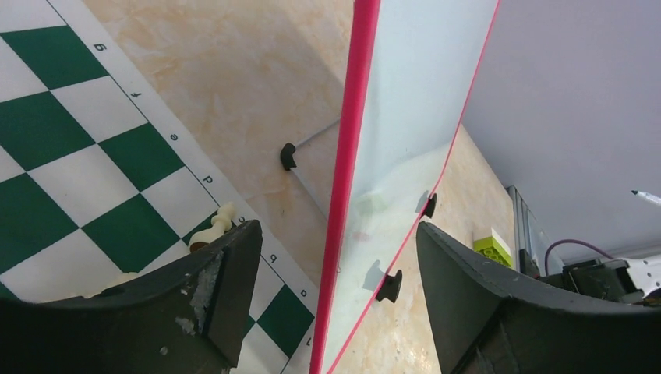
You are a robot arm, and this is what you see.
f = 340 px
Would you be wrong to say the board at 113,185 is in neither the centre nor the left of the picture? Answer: Yes.
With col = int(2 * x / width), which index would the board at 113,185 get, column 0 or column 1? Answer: Column 0.
